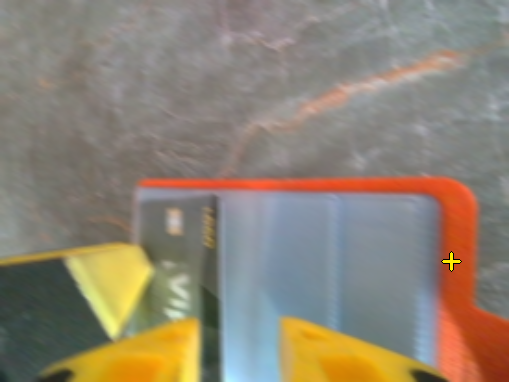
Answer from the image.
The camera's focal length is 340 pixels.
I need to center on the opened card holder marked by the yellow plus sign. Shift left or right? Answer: Right.
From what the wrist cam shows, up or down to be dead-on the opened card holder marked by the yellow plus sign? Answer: Up.
